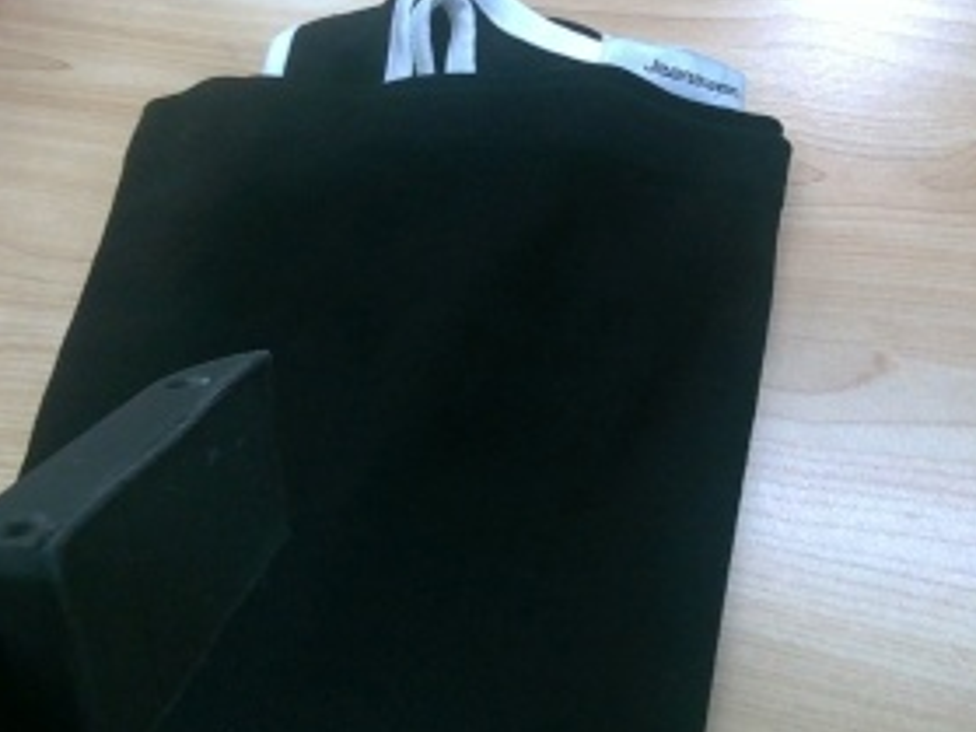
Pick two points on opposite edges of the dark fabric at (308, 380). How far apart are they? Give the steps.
Real span ≈ 18.3 cm
Opposite edges: (68, 342), (742, 449)
Apparent span = sqrt((742 - 68)^2 + (449 - 342)^2) = 682 px
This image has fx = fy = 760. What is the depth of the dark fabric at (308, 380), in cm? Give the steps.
Depth = focal length * real span / apparent span = 760 * 18.3 / 682 = 20.4 cm
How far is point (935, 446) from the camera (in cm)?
19.1
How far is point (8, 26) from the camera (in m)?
0.275
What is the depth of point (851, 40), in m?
0.247
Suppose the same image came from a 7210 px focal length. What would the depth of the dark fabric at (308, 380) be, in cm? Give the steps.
Depth = focal length * real span / apparent span = 7210 * 18.3 / 682 = 193.5 cm
